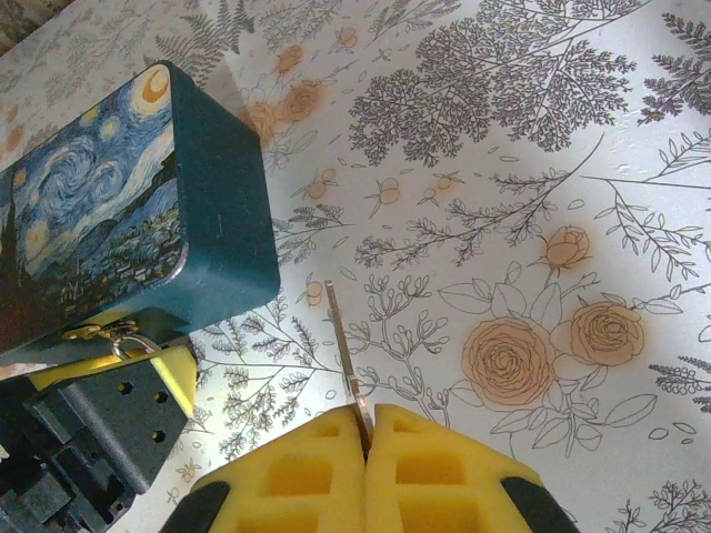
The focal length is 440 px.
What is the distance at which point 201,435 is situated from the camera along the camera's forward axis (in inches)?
10.03

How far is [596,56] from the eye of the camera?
0.670 feet

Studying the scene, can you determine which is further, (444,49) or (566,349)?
(444,49)

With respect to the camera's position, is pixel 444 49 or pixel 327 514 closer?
pixel 327 514

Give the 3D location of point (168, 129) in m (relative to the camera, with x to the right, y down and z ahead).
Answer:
(-0.095, -0.068, 0.214)

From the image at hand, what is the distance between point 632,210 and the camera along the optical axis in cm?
18.2

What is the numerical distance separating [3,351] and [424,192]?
0.243 m

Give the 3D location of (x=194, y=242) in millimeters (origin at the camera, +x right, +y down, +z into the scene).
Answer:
(-74, -11, 195)

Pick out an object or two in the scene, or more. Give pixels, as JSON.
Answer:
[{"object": "thin key", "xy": [340, 339]}]

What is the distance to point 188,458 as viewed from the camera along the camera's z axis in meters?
0.255

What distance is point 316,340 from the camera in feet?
0.772

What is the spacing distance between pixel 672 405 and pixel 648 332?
28mm

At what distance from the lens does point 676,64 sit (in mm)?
188

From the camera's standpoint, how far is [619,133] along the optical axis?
0.191m

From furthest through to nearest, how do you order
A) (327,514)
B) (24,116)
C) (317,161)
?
1. (24,116)
2. (317,161)
3. (327,514)

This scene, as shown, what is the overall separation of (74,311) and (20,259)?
0.236 ft

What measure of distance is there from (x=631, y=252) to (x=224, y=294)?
0.625ft

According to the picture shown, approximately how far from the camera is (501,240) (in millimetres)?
204
